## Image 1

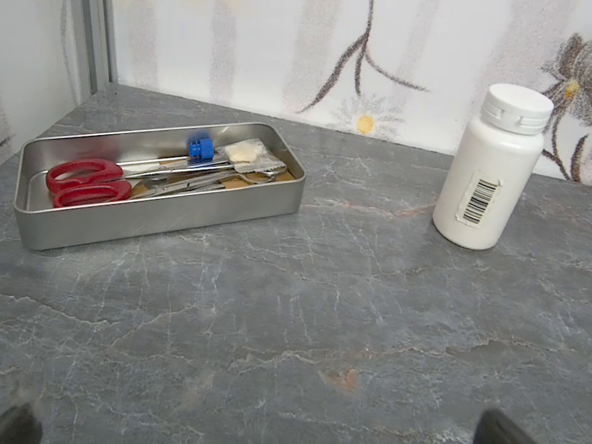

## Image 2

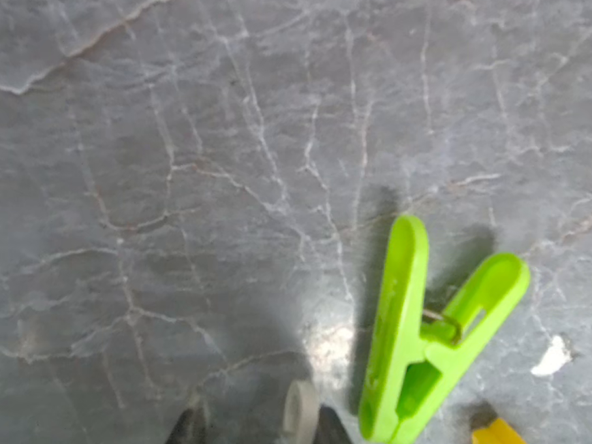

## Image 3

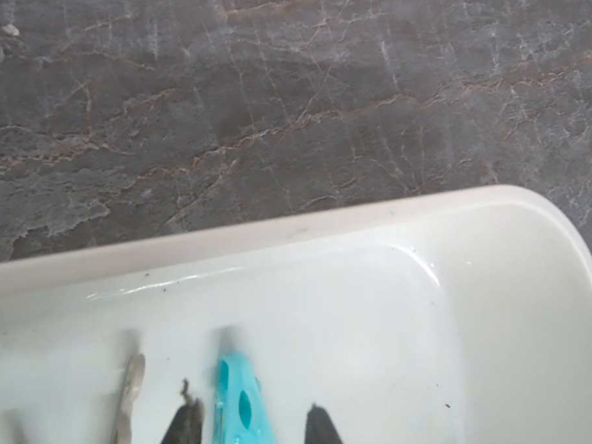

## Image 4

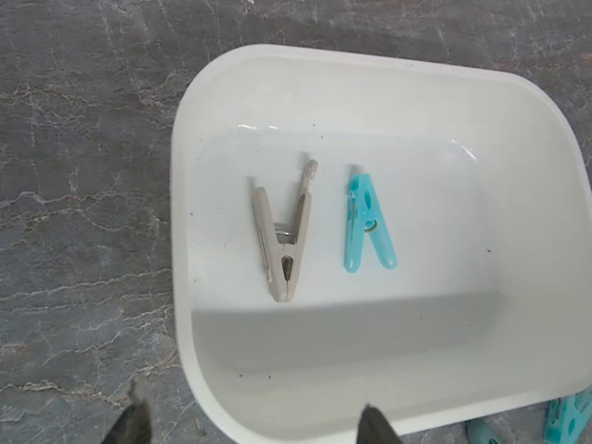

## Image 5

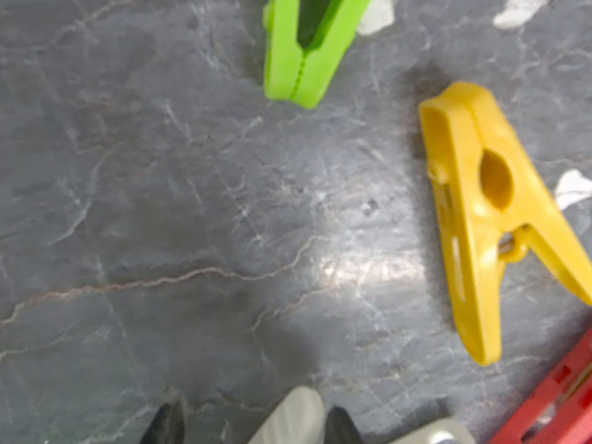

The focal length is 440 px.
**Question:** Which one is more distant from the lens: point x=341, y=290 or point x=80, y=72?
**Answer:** It would be point x=341, y=290.

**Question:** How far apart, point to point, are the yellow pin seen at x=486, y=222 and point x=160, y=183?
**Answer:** I get 6.2 cm.

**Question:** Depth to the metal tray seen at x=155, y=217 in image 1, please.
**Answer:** About 28.8 cm from the camera.

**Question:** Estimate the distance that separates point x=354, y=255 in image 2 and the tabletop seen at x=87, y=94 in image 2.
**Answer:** approx 6.3 cm

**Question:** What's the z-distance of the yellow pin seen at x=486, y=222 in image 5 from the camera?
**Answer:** Roughly 8.7 cm from the viewpoint.

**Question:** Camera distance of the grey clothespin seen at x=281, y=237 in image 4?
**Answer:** Maybe 24.6 cm.

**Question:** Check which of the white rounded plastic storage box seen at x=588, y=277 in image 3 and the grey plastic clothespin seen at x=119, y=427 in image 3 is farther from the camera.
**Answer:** The white rounded plastic storage box, by depth.

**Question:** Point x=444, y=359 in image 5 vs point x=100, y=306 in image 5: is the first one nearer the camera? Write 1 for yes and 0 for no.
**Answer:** 0

